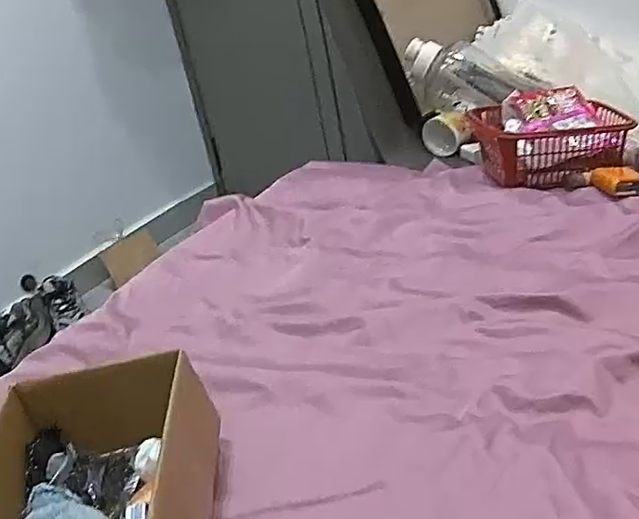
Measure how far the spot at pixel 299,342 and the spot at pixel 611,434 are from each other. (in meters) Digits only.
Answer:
0.288
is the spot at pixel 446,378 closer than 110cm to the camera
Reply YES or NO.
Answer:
YES.
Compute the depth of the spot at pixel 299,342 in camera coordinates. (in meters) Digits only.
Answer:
0.626
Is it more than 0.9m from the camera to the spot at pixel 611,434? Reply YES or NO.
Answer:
NO.
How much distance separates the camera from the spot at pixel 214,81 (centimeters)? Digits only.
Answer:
183.8
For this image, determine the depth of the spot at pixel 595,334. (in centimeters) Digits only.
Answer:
54.2
